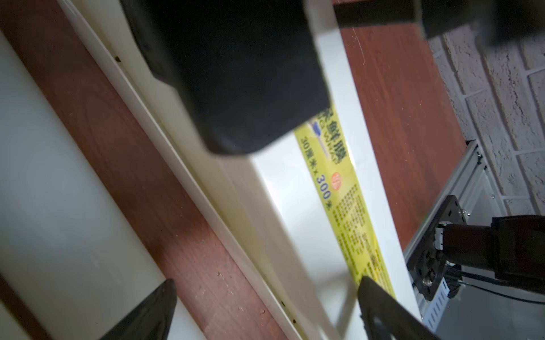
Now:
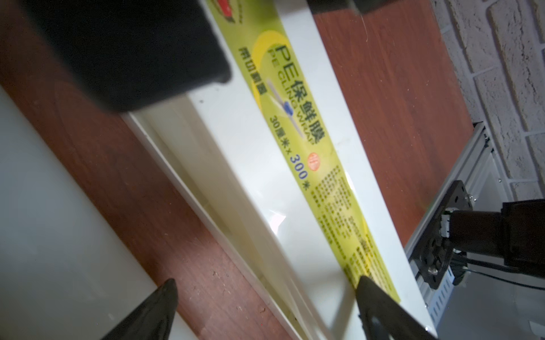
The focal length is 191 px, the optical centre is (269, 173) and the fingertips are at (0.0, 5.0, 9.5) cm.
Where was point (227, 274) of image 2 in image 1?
[230, 276]
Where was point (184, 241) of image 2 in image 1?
[192, 243]
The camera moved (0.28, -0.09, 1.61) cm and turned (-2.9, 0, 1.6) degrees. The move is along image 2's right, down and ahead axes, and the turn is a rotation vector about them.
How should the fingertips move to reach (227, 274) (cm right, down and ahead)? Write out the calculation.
Match in image 1: (230, 276)
Lens distortion: small
Corrected for the turn = (230, 276) rotated by (2.9, 0, -1.6) degrees = (234, 265)
Parallax in y = 265 - 274 = -9 px, too small to triangulate
Depth by eye: about 16.4 cm
Right of the camera: about -3.6 cm
Down from the camera: about 8.2 cm
Offset = (right, down, depth) - fingertips = (-3.6, 8.2, 16.4) - (0.0, 5.0, 9.5) = (-3.6, 3.2, 6.9) cm
Between the fingers? no
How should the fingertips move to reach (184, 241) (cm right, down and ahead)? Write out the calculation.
Match in image 1: (192, 243)
Lens distortion: small
Corrected for the turn = (192, 243) rotated by (2.9, 0, -1.6) degrees = (195, 234)
Parallax in x = 195 - 184 = 11 px
Pixels from centre = 195 - 269 = -74 px
Depth = (focal length * move right - pixels from centre * move ahead) / parallax = (191 * 0.28 - (-74) * 1.61) / 11 = (53.48 - (-119.14)) / 11 = 172.62 / 11 = 15.7 cm
Right of the camera: about -6.9 cm
Down from the camera: about 5.3 cm
Offset = (right, down, depth) - fingertips = (-6.9, 5.3, 15.7) - (0.0, 5.0, 9.5) = (-6.9, 0.3, 6.2) cm
Between the fingers? no
